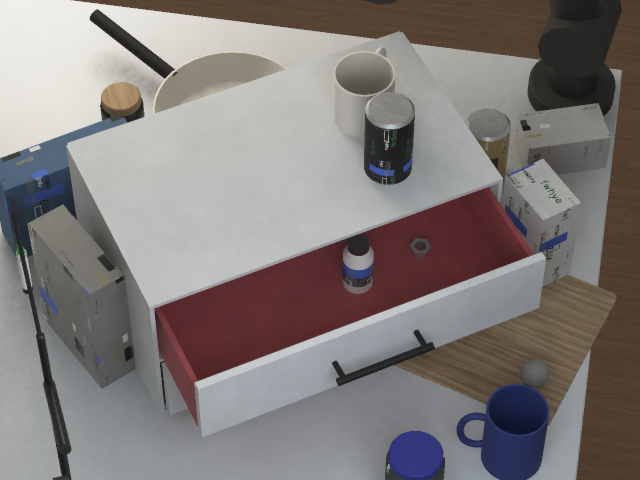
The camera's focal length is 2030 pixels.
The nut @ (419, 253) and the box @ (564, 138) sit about 37 cm from each other.
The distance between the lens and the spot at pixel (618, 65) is 452 cm.
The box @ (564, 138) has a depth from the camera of 306 cm.
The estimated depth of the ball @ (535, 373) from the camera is 283 cm.
